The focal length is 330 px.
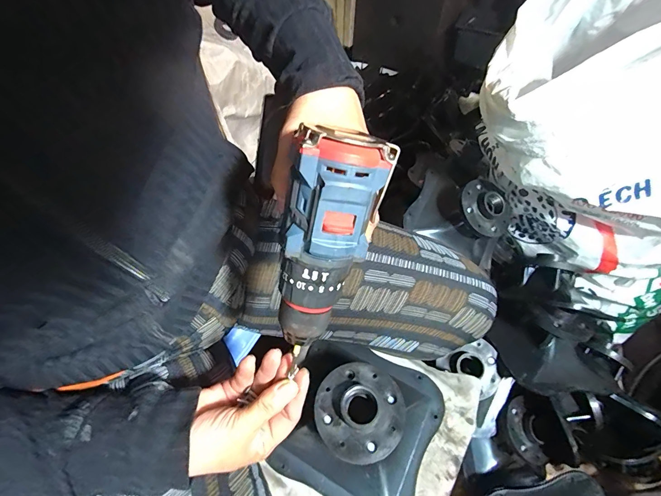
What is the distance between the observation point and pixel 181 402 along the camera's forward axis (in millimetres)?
285

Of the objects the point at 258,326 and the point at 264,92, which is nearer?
the point at 258,326

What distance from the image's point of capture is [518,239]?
0.648 metres

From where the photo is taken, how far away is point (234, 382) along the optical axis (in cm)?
30.5

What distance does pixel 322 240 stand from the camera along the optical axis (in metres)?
0.197

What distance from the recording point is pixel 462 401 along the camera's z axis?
433mm

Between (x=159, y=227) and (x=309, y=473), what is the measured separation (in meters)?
0.328

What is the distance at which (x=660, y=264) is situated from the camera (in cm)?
49.7

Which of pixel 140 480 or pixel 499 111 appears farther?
pixel 499 111

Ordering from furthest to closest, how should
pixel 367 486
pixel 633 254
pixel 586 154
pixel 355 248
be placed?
pixel 633 254, pixel 586 154, pixel 367 486, pixel 355 248

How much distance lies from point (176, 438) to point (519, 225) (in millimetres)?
641

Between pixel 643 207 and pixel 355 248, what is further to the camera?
pixel 643 207

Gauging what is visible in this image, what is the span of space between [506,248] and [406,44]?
1.062m

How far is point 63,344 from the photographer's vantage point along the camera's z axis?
25.7 cm

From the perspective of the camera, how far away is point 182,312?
0.308 metres

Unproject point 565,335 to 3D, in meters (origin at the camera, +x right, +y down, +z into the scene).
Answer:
(0.342, 0.127, 0.485)

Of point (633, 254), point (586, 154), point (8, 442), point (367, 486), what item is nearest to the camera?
point (8, 442)

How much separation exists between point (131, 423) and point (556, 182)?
539 millimetres

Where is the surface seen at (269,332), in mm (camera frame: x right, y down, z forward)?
(-83, 115, 452)

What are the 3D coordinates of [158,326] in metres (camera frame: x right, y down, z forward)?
(-0.142, 0.065, 0.274)

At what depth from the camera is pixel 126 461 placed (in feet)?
0.813

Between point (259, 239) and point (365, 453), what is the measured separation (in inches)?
10.38

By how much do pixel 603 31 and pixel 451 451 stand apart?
0.689 meters
